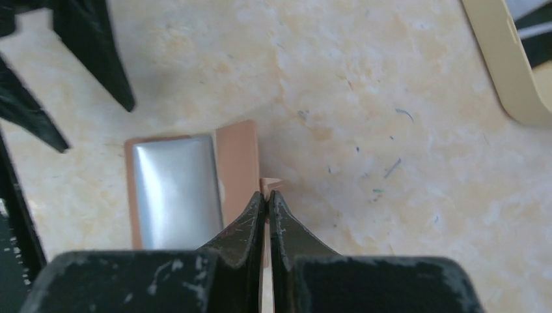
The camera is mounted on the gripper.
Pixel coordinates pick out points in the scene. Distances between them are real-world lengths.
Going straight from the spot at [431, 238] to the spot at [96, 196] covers 319 mm.
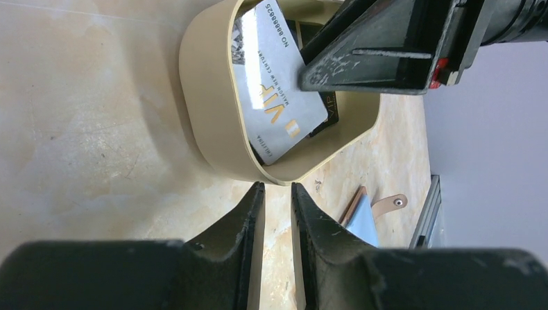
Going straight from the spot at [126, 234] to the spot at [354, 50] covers 150 mm.
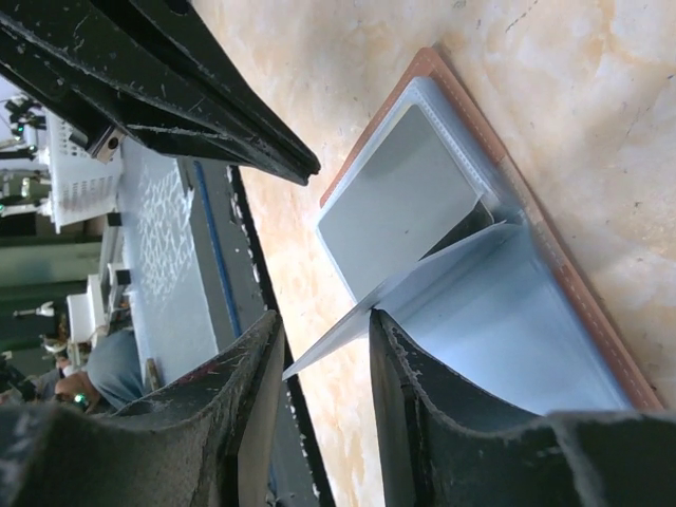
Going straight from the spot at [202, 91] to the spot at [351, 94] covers 90 mm.
